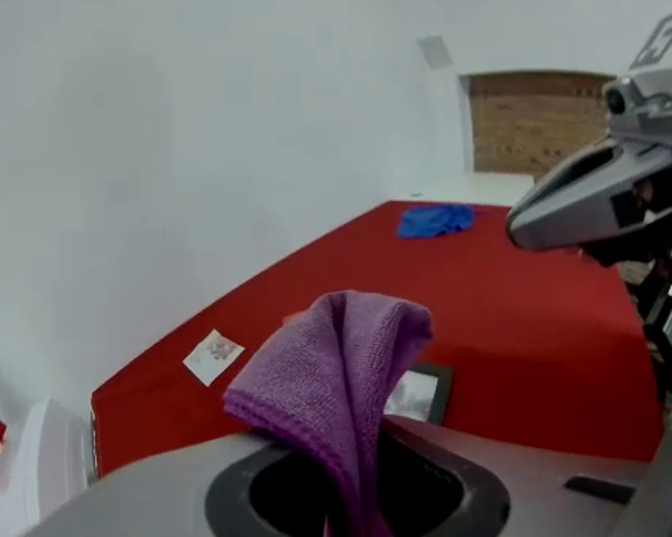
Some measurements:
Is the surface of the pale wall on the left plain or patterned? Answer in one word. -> Plain
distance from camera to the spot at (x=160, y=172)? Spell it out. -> forty-one centimetres
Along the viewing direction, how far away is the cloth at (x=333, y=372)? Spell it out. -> nine centimetres
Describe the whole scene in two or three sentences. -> A robot gripper holds up a folded cloth in front of a table with a red surface, which stands against a pale wall. On the table are another crumpled cloth, a small card or piece of paper, and a dark-framed item partly hidden behind the held cloth. Part of another piece of robotic equipment reaches in from the right.
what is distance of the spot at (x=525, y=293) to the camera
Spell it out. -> thirty-two centimetres
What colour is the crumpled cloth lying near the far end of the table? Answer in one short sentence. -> The crumpled cloth is blue.
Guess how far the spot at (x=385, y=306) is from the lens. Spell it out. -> eleven centimetres
